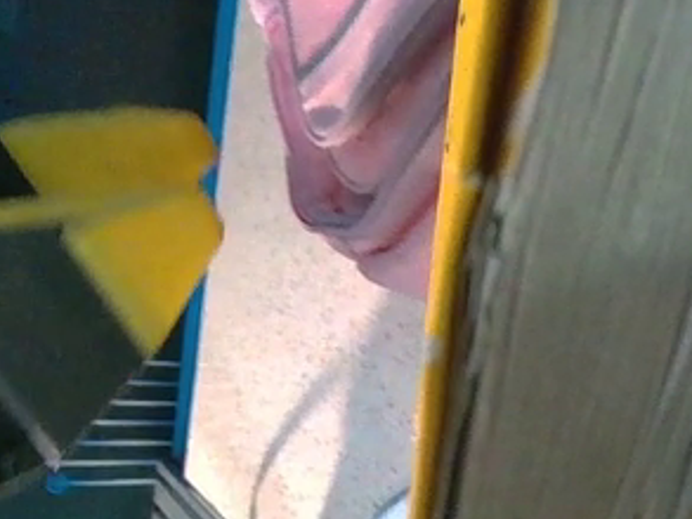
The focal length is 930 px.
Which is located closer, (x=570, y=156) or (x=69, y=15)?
(x=570, y=156)

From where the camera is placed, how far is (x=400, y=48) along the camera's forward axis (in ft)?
1.33

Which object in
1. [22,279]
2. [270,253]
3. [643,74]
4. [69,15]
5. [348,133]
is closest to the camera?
[643,74]

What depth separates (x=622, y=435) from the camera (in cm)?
4.9

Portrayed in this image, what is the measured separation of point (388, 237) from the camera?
38.9cm

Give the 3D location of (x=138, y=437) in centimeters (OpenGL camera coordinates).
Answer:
(-18.4, -16.0, -84.1)

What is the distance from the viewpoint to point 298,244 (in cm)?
62.5

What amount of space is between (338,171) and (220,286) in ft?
1.00

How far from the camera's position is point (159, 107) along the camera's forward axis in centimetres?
82.5

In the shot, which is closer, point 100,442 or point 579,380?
point 579,380

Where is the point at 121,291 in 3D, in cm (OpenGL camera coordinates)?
(-5.0, -0.8, -21.6)

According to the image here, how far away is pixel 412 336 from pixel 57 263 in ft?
0.96

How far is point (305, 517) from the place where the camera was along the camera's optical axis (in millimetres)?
577

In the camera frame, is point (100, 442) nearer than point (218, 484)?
No

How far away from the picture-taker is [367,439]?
1.699 ft

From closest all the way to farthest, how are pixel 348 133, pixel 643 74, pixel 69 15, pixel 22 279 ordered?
pixel 643 74 → pixel 22 279 → pixel 348 133 → pixel 69 15

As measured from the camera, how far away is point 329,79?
47.3 cm

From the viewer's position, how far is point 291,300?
2.052 ft

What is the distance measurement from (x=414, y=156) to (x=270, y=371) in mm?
310

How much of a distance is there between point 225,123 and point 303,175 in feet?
0.95

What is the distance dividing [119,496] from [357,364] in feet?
1.31

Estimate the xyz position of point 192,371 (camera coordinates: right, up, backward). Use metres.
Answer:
(-0.134, -0.101, -0.838)

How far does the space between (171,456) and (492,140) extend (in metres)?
0.84
